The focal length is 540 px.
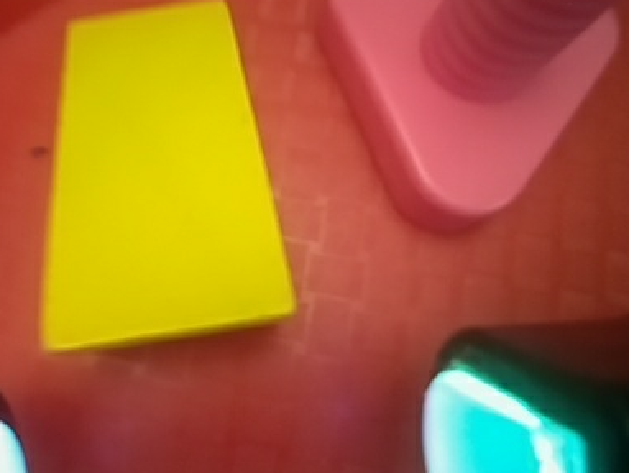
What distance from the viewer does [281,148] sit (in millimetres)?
95

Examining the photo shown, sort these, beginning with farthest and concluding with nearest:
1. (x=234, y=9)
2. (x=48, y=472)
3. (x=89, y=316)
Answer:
(x=234, y=9), (x=48, y=472), (x=89, y=316)

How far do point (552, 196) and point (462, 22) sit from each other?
0.133 ft

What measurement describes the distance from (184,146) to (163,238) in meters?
0.015

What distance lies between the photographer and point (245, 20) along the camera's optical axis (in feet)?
0.326

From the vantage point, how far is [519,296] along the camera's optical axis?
0.097m

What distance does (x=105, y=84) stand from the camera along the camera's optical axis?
0.263 feet

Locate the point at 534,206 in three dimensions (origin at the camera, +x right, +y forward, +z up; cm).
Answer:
(3.9, 10.0, 0.5)

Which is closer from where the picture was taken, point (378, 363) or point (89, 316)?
point (89, 316)

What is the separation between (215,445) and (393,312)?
36 millimetres

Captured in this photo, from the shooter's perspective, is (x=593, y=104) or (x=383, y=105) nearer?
(x=383, y=105)

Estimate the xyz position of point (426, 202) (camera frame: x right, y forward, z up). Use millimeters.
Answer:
(17, 87, 5)

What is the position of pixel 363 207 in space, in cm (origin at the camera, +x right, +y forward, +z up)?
(0.9, 9.5, 0.5)

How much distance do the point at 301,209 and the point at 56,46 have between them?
0.179ft

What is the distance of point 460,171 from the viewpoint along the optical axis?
0.278 feet

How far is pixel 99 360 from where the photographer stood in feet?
0.275

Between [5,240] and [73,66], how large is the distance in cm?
3.2

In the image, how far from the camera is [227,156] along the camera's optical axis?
0.072 metres

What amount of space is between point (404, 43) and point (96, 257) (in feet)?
0.192

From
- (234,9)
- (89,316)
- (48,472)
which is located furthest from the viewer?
(234,9)

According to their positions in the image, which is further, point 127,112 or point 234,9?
point 234,9

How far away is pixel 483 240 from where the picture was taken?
3.84 inches

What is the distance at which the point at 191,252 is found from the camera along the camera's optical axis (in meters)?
0.065
